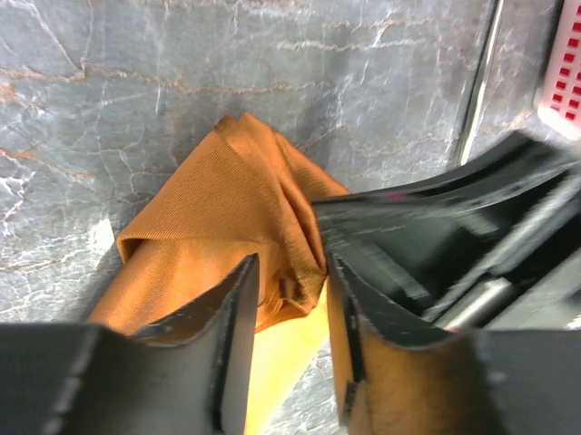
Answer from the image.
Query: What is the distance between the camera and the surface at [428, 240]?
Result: roughly 0.142 meters
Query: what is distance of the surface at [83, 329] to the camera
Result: roughly 0.035 meters
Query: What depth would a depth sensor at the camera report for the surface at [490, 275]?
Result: roughly 0.135 meters
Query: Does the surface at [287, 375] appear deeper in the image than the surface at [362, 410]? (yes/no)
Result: yes
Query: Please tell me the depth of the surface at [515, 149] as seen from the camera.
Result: roughly 0.148 meters
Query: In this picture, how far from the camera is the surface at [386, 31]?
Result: roughly 0.180 meters
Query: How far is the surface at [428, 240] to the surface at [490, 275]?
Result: roughly 0.026 meters
